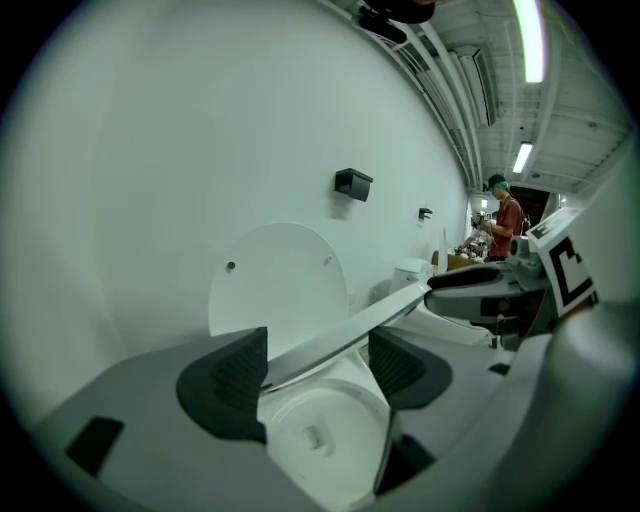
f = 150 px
distance from camera to point [342, 237]?
829mm

From the camera, how far is point [293, 267]?
368mm

From the camera, how far is the seat seen at [340, 336]?
83mm

What depth would a depth sensor at the camera report for point [331, 298]?
427mm

What's the length of the vector from point [222, 211] to the seat seen at [340, 336]?
576mm

